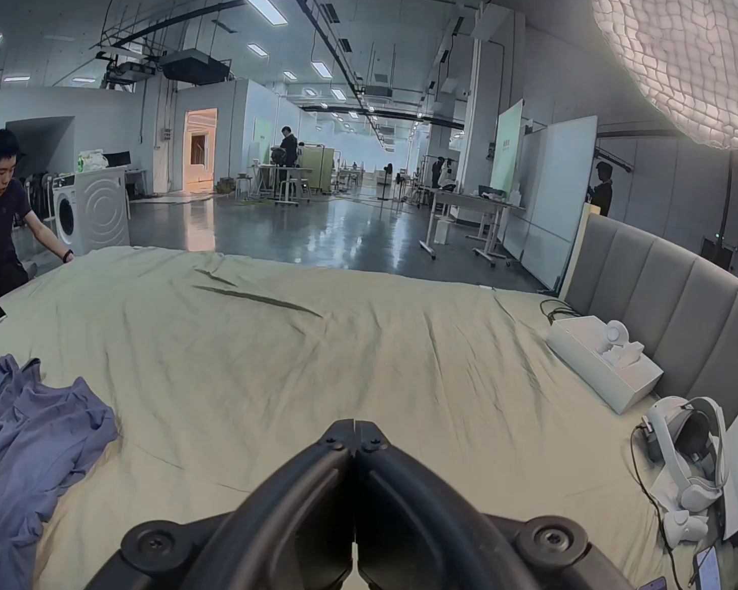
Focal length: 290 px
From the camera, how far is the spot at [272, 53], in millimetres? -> approximately 5153 millimetres
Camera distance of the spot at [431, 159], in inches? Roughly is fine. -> approximately 240 inches
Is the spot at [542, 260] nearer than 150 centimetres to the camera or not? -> no
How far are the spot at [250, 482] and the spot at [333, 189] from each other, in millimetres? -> approximately 6623 millimetres
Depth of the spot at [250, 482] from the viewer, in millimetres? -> approximately 266 millimetres
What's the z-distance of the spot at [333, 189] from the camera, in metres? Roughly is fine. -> approximately 6.30 metres
